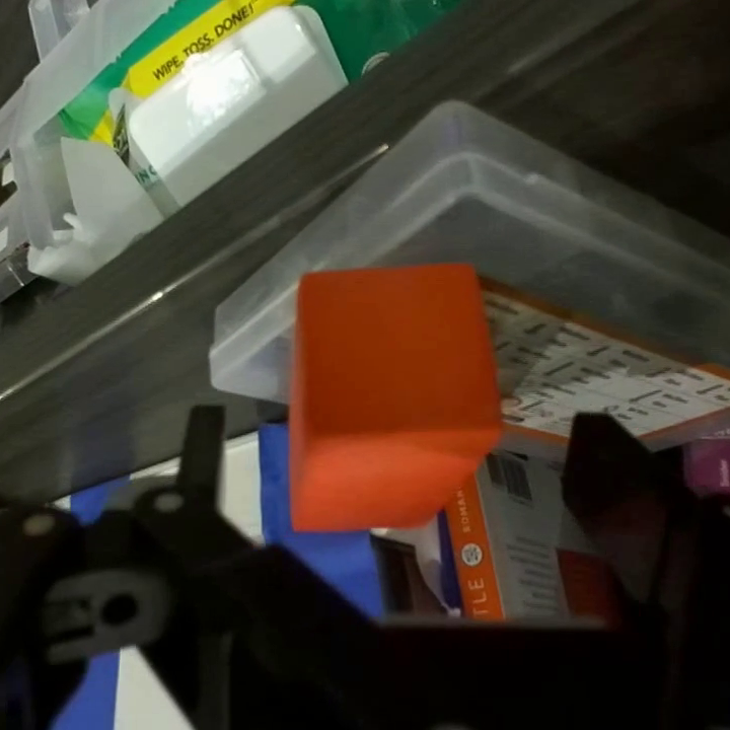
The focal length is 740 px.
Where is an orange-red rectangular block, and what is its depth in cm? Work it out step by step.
Location: (393, 417)
Edge pixels: (291, 402), (497, 393)
Size in the image = sqrt((497 - 291)^2 + (402 - 393)^2) = 206 px
Actual size: about 3.9 cm
Distance from the camera = focal length * actual size / size in the image = 740 * 3.9 / 206 = 14.0 cm
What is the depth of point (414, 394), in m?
0.139
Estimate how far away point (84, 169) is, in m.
0.385
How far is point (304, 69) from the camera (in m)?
0.333
